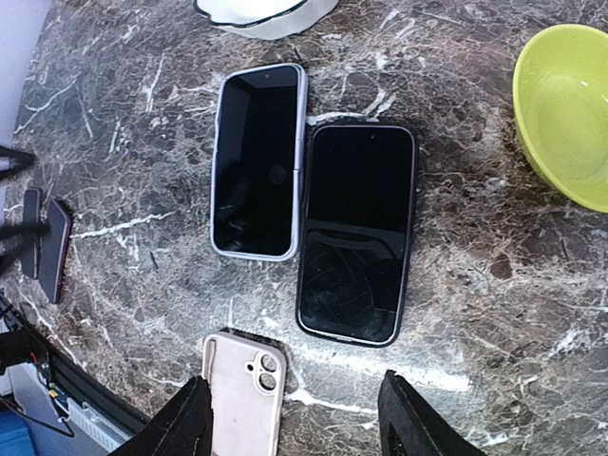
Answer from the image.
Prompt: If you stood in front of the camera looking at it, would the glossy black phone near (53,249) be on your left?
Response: no

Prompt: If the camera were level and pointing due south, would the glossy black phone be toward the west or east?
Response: east

